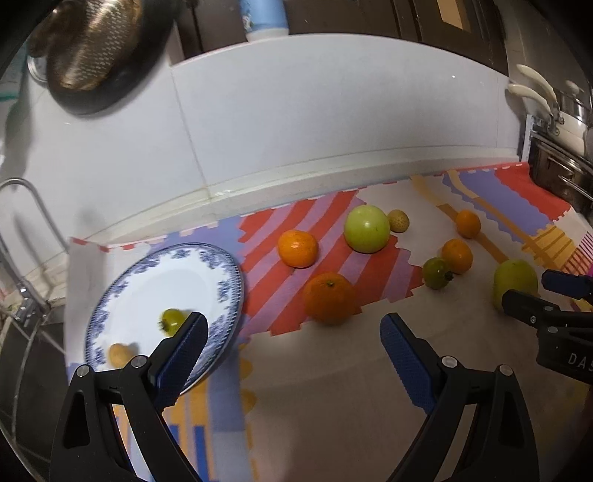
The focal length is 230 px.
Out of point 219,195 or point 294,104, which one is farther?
point 219,195

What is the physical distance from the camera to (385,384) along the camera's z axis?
130mm

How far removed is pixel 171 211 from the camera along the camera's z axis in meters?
0.304

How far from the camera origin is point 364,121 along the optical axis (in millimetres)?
276

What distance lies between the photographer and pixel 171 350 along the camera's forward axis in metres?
0.073

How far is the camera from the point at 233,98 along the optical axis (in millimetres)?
231

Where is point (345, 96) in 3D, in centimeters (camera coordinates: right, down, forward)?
(7.0, -21.1, 25.0)

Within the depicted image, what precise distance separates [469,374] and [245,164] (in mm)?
316

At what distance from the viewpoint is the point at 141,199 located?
286mm

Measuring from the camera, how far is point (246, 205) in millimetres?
313

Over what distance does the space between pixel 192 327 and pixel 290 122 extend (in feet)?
0.893

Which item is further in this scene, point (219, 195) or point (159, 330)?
point (219, 195)

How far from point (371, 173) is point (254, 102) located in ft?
0.641

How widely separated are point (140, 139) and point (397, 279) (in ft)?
1.172

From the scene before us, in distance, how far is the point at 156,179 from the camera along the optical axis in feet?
0.899

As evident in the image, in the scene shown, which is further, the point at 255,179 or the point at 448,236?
the point at 255,179

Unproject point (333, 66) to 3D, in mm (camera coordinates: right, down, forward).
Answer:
(52, -242, 221)

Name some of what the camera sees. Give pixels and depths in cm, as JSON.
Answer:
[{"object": "patterned mat", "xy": [334, 389], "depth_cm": 13.5}, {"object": "small green fruit", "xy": [172, 321], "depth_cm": 17.3}, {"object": "blue-patterned plate", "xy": [226, 274], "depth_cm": 22.8}, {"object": "small tan fruit", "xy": [119, 354], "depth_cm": 15.0}]
